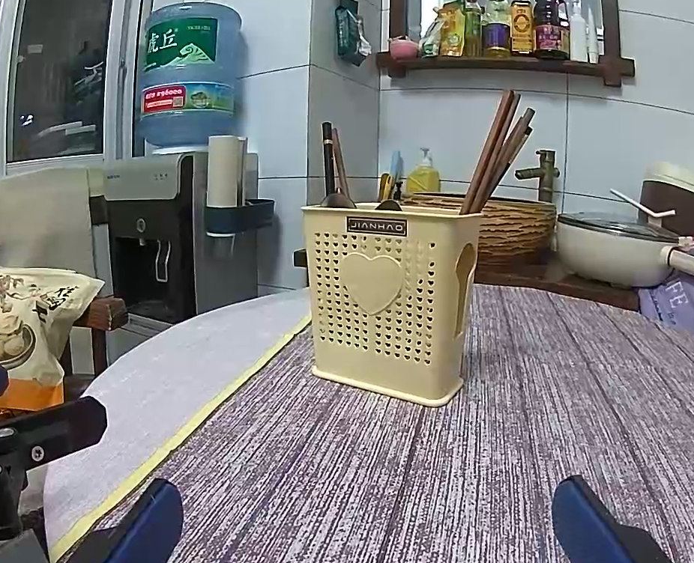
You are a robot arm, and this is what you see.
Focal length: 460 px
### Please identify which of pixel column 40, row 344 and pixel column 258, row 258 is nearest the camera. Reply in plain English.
pixel column 40, row 344

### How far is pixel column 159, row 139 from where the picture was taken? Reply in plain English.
Close to 108.4 centimetres.

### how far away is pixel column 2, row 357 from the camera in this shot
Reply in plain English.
It's roughly 49.3 centimetres from the lens.

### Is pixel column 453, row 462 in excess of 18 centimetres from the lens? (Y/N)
Y

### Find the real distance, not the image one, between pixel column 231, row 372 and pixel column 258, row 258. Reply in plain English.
Estimated: 87.5 centimetres.

